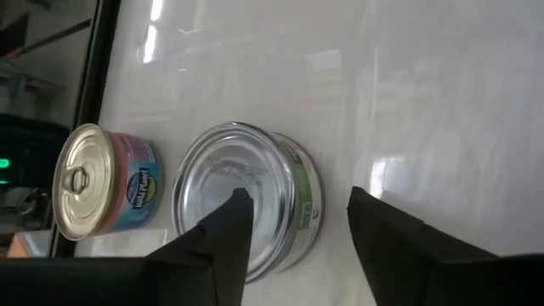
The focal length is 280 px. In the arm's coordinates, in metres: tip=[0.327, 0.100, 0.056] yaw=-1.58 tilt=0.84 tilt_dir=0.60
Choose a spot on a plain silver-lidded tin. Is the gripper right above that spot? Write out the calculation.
Plain silver-lidded tin: pixel (223, 172)
Spot straight below the gripper: (337, 212)
Gap right in the image ≈ -0.041 m
Gap up in the image ≈ 0.018 m
Image right, in the arm's axes = (cos(yaw), sin(yaw)) = (cos(-1.58), sin(-1.58)) = (-0.009, -1.000)
Image up, in the arm's axes = (-sin(yaw), cos(yaw)) = (1.000, -0.009)
Move = gap right · image right + gap up · image up = -0.041 · (-0.009, -1.000) + 0.018 · (1.000, -0.009) = (0.018, 0.041) m
Target = tip + move = (0.327, 0.100) + (0.018, 0.041) = (0.345, 0.141) m
Distance to move = √(0.018² + 0.041²) = 0.045 m
Lined up (within 0.02 m)? 0.045 ≥ 0.02, so no
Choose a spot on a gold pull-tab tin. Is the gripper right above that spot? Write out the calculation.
Gold pull-tab tin: pixel (101, 184)
Spot straight below the gripper: (337, 212)
Gap right in the image ≈ -0.150 m
Gap up in the image ≈ 0.023 m
Image right, in the arm's axes = (cos(yaw), sin(yaw)) = (cos(-1.58), sin(-1.58)) = (-0.009, -1.000)
Image up, in the arm's axes = (-sin(yaw), cos(yaw)) = (1.000, -0.009)
Move = gap right · image right + gap up · image up = -0.150 · (-0.009, -1.000) + 0.023 · (1.000, -0.009) = (0.024, 0.150) m
Target = tip + move = (0.327, 0.100) + (0.024, 0.150) = (0.351, 0.250) m
Distance to move = √(0.024² + 0.150²) = 0.152 m
Lined up (within 0.02 m)? 0.152 ≥ 0.02, so no
